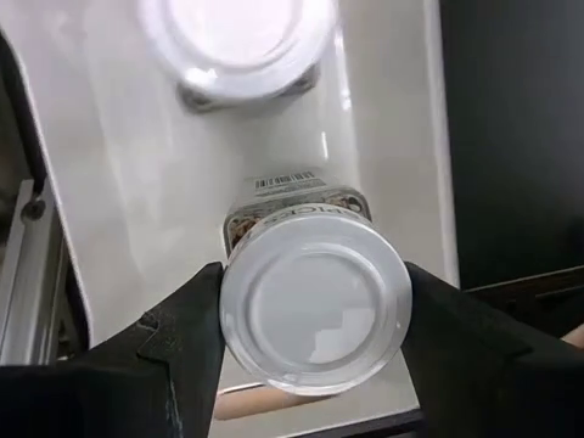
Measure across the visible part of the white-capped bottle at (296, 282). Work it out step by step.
True size ≈ 4.4 cm
Edge pixels: (223, 278), (411, 290)
Size in the image = √((411 - 223)² + (290 - 278)²) = 188 px
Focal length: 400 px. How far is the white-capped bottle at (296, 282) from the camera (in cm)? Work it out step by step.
Distance = focal length · true size / size in the image = 400 · 4.4 / 188 = 9.4 cm
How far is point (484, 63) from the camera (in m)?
0.222
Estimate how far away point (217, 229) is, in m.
0.216
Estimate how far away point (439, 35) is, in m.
0.213
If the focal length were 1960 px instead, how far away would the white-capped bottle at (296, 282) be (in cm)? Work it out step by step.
Distance = focal length · true size / size in the image = 1960 · 4.4 / 188 = 45.9 cm
